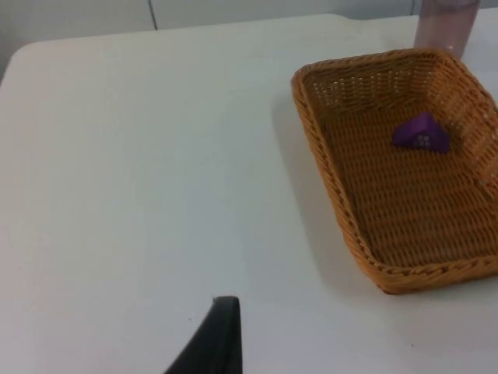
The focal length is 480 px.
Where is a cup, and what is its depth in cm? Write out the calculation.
Location: (446, 23)
Endpoints: (420, 18), (470, 29)
Size in pixels = √((470 - 420)² + (29 - 18)²) = 51 px
True size ≈ 6.4 cm
Distance from the camera = focal length × true size / size in pixels = 480 × 6.4 / 51 = 60.2 cm
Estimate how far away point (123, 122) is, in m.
0.62
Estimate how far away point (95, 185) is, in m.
0.55
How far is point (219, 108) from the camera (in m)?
0.63
